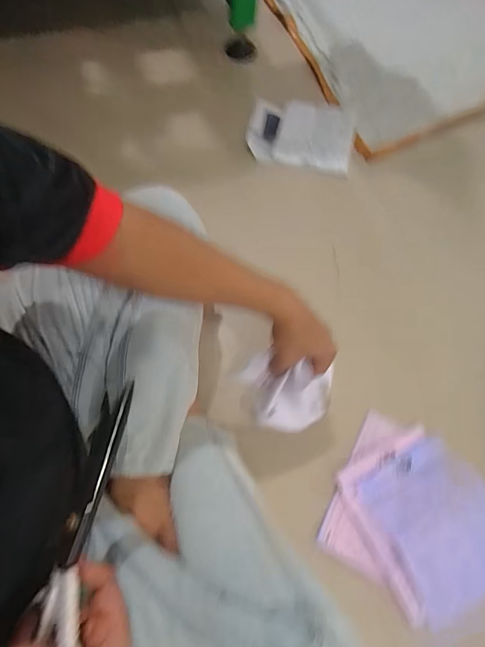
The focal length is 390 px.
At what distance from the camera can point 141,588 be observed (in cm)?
34.9

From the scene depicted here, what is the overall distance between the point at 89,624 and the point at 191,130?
3.028ft

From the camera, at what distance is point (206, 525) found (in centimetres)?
41.9

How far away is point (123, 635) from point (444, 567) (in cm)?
39.4

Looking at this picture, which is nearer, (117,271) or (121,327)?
(117,271)

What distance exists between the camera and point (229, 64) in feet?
3.380

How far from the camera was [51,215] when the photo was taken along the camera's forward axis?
0.279 meters

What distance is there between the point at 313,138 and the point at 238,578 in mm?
863

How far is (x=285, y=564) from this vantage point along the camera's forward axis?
1.250 ft

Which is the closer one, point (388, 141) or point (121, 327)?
point (121, 327)

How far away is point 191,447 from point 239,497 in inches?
3.35

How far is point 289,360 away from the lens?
0.476 m

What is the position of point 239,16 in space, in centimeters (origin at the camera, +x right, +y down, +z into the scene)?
(-0.7, -70.6, 90.1)

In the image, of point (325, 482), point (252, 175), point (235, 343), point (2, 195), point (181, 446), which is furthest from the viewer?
point (252, 175)

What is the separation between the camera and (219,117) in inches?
35.53

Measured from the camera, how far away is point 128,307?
464mm

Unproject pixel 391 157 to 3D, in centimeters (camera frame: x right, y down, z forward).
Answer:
(33.1, -36.9, 86.7)

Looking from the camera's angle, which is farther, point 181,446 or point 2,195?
point 181,446

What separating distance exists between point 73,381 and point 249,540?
259 millimetres

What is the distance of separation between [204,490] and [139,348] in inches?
7.11

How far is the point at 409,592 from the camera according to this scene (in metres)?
0.468

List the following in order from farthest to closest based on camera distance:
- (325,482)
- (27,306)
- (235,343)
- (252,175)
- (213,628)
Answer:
(252,175) > (235,343) > (325,482) > (27,306) > (213,628)

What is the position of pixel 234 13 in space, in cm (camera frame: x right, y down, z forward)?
(-1.9, -71.5, 90.4)
